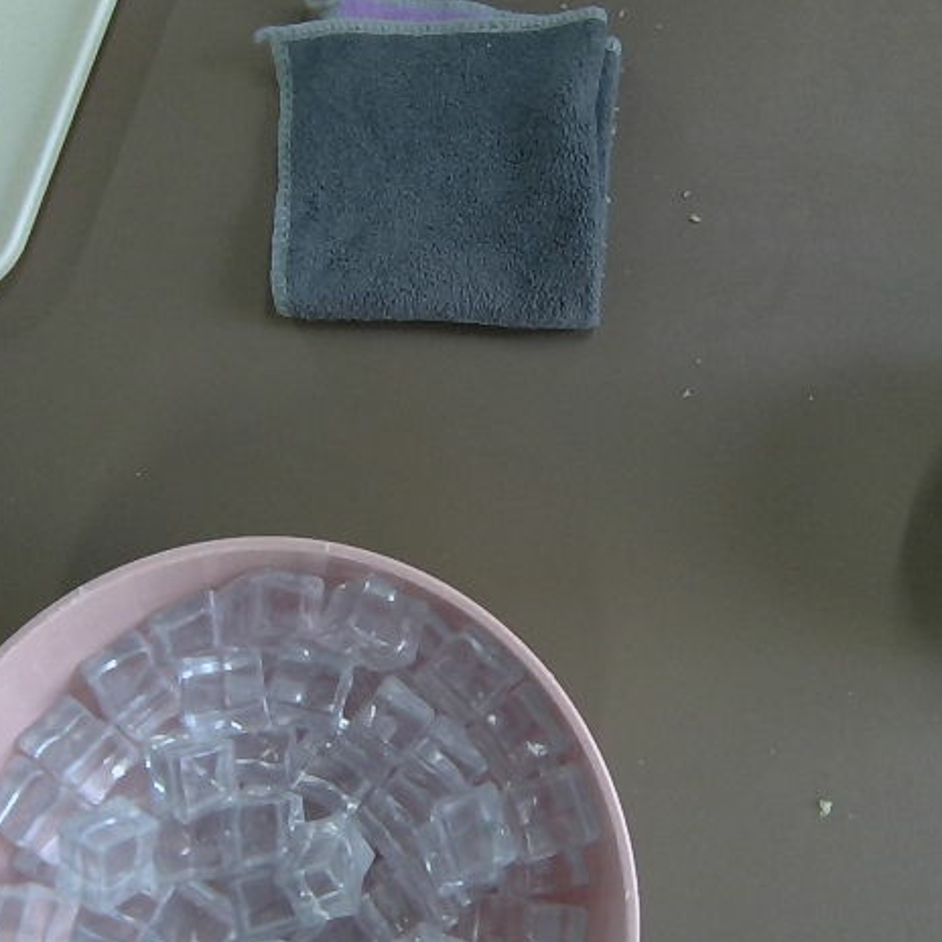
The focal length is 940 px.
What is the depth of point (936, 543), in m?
0.347
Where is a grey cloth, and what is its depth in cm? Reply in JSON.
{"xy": [445, 195], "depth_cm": 35.5}
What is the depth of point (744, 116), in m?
0.366
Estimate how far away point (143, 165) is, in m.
0.368
